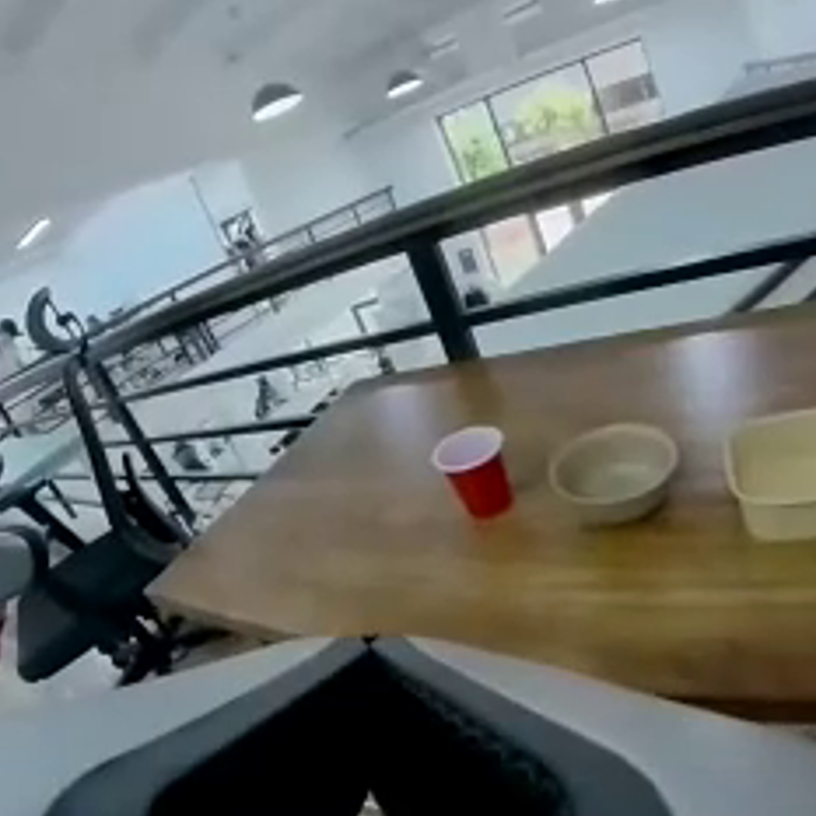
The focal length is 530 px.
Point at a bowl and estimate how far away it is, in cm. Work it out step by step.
Position in the image: (611, 474)
Edges: (551, 474), (674, 474)
Size in pixels = 674 - 551 = 123 px
Actual size ≈ 11.1 cm
Depth = focal length × actual size / size in pixels = 530 × 11.1 / 123 = 47.8 cm
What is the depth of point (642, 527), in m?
0.411
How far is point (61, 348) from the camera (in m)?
1.242
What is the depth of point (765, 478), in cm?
37.5
